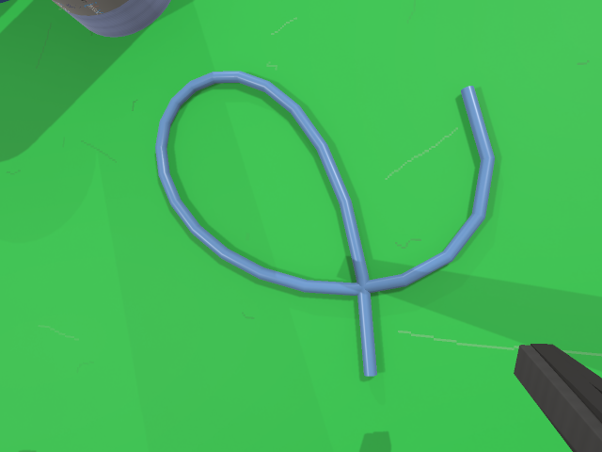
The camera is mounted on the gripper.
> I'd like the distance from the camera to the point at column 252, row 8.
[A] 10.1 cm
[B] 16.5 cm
[B]
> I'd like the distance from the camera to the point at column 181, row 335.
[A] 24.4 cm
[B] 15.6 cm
[B]
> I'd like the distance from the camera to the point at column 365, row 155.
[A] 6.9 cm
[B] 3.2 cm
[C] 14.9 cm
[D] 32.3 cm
[C]
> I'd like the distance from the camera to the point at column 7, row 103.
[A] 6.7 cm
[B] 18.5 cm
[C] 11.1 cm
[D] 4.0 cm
[B]
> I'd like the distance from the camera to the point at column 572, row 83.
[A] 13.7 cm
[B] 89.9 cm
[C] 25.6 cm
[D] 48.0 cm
[A]
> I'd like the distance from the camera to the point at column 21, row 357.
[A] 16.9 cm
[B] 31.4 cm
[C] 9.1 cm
[A]
